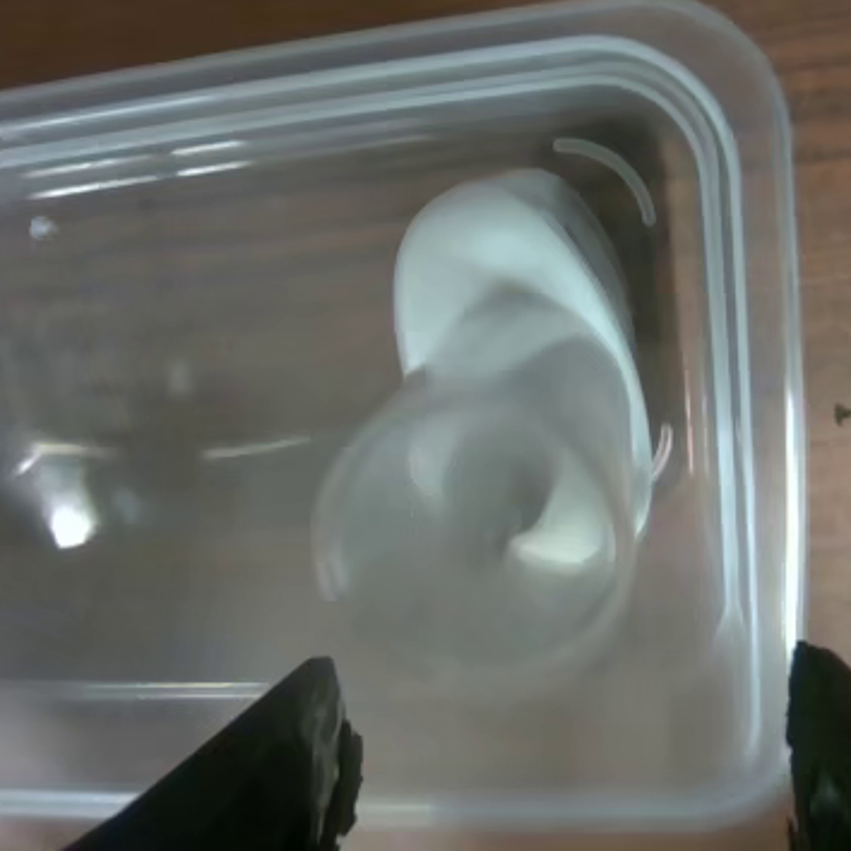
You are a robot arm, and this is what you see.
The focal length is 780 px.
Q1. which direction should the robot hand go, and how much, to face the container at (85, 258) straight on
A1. The offset is 13.3 cm to the left and 1.8 cm up.

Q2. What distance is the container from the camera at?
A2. The camera is 22.9 cm from the container.

